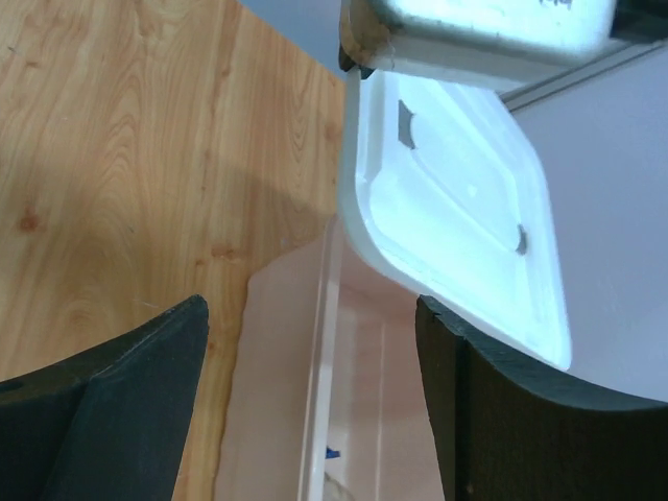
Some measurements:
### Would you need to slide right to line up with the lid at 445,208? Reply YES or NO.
YES.

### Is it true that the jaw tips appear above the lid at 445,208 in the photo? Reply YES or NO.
NO.

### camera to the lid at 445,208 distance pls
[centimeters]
28.9cm, roughly.

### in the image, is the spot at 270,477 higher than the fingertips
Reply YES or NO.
NO.

